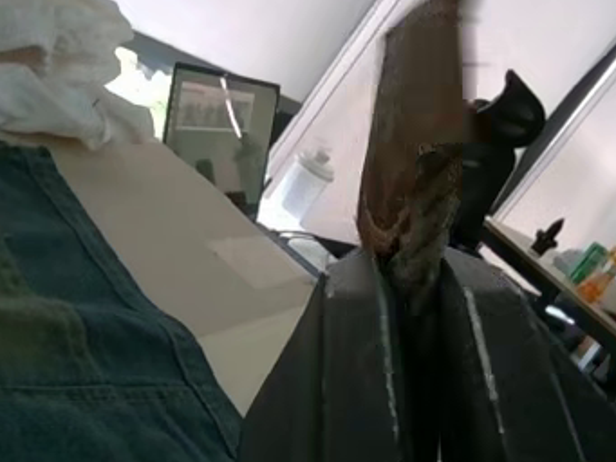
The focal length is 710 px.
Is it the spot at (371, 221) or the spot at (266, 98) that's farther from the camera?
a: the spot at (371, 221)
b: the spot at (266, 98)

b

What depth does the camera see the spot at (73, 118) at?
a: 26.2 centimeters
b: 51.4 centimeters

b

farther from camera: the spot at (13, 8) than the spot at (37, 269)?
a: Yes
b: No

a

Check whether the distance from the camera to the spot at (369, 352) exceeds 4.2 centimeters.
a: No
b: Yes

b

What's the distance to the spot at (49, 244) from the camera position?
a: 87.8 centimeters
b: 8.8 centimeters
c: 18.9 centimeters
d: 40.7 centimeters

d

